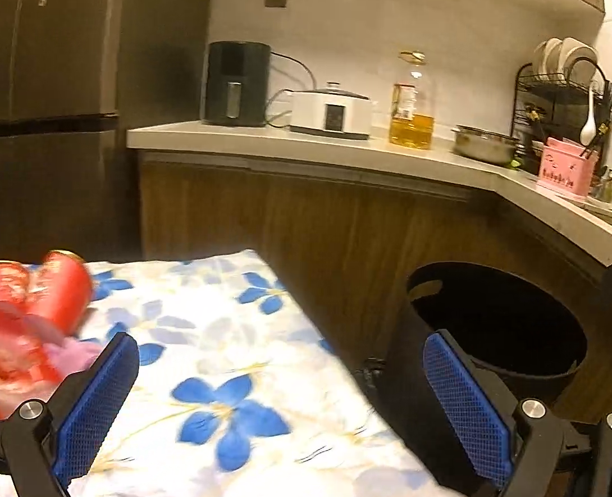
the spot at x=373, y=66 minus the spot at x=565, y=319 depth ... 88.5cm
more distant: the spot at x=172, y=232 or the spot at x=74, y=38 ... the spot at x=172, y=232
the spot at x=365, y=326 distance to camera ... 99.9cm
